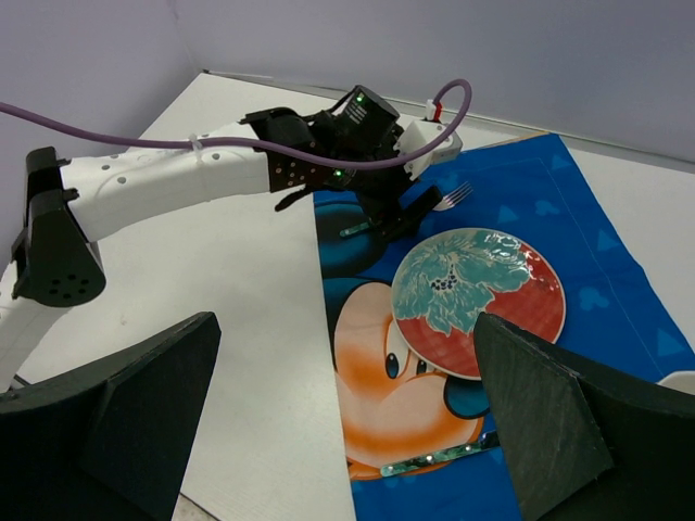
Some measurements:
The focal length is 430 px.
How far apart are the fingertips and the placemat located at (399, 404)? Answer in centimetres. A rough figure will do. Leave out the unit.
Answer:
40
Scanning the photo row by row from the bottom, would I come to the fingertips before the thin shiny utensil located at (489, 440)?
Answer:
no
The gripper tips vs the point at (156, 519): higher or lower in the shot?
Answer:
higher
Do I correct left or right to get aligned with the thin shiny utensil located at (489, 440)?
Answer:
right
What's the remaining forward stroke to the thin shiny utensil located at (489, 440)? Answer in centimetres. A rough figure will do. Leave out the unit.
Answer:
8
